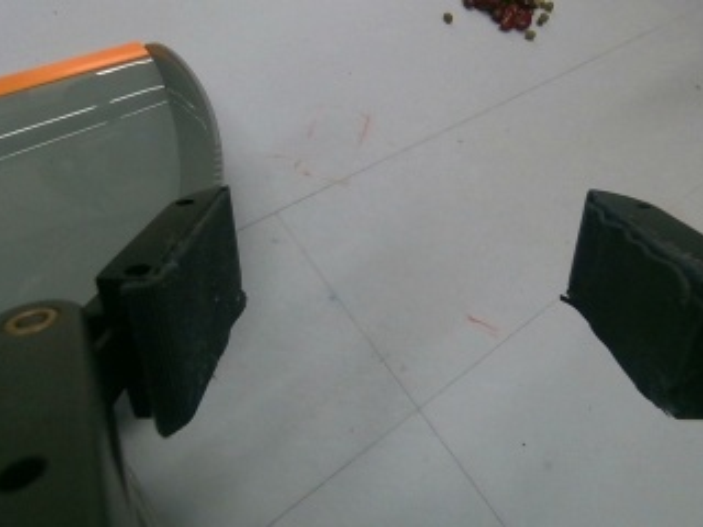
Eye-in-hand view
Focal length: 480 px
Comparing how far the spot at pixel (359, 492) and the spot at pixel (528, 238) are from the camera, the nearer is the spot at pixel (359, 492).
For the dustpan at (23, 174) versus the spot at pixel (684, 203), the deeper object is the spot at pixel (684, 203).
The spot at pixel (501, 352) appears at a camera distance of 6.9 in.
